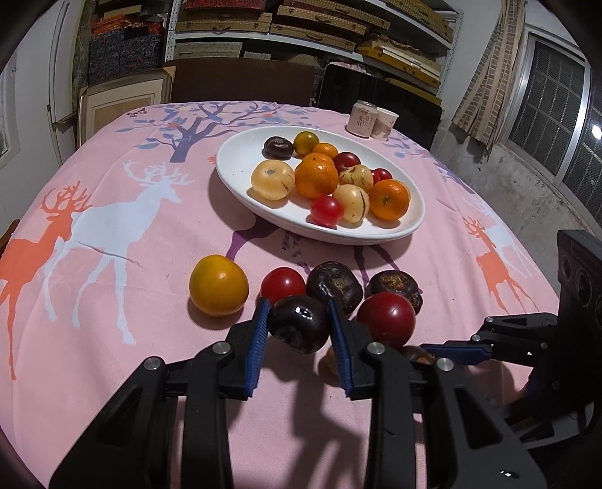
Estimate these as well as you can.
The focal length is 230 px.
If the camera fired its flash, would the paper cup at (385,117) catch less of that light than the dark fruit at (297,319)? yes
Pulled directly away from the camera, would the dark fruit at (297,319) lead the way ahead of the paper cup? no
